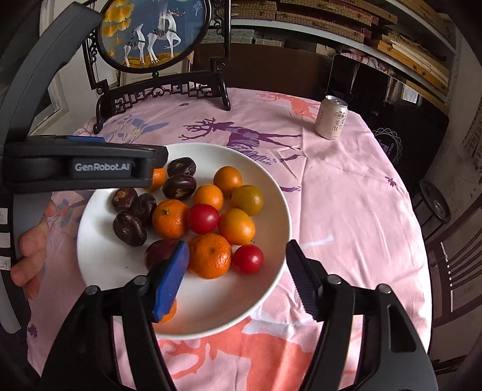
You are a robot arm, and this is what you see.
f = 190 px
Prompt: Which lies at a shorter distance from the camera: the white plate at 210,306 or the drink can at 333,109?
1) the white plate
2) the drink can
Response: 1)

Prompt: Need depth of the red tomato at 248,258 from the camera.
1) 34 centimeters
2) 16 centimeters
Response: 2)

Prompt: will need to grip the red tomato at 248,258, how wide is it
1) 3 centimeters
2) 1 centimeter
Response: 1)

